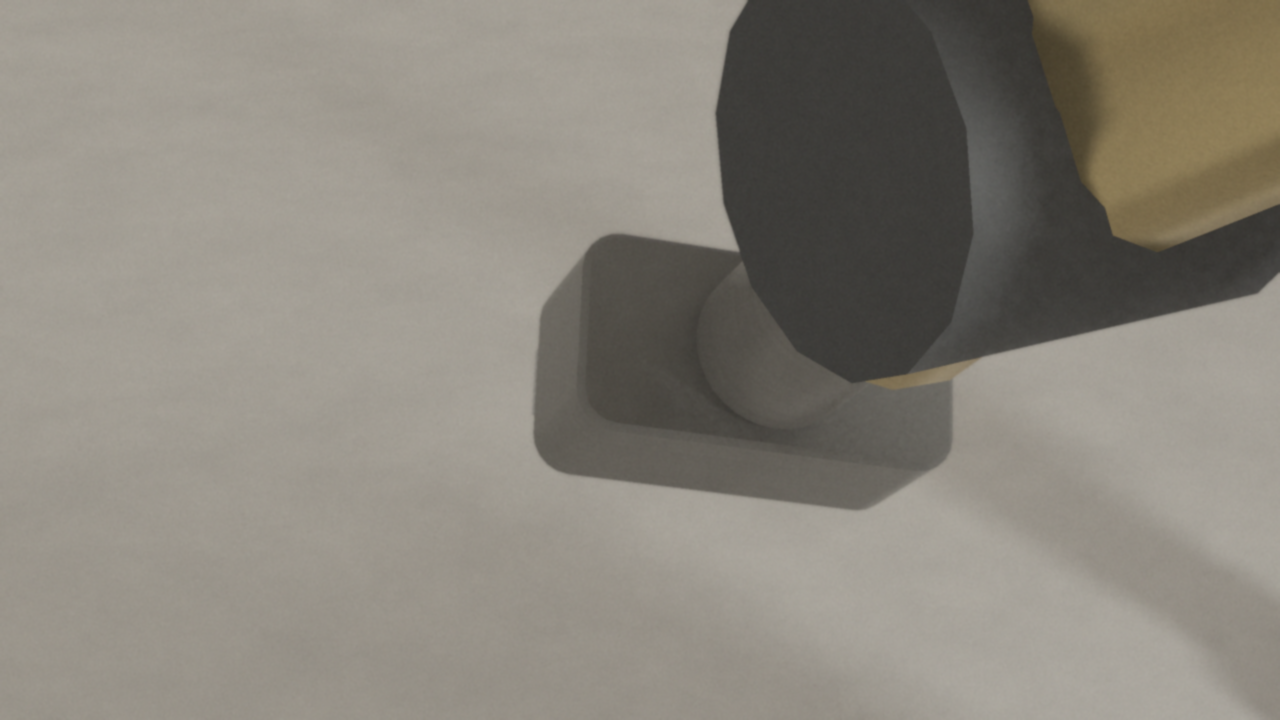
What's the distance from my viewpoint to pixel (1042, 308)? Say it as you would aloud.
Forty-five centimetres
Range to pixel (67, 335)? Say it as you would aloud.
One hundred seventeen centimetres
Let me check the distance from pixel (380, 79) to pixel (42, 260). Say it as you would aloud.
Forty-one centimetres
Given pixel (949, 149) and pixel (380, 79), return the one farther from the camera.
Pixel (380, 79)
Between pixel (42, 260) and pixel (977, 434), which is further from where the shot was taken?
Pixel (42, 260)
What depth would a depth sensor at the camera report for pixel (1180, 557)? Say it as you would aloud.
Ninety-six centimetres
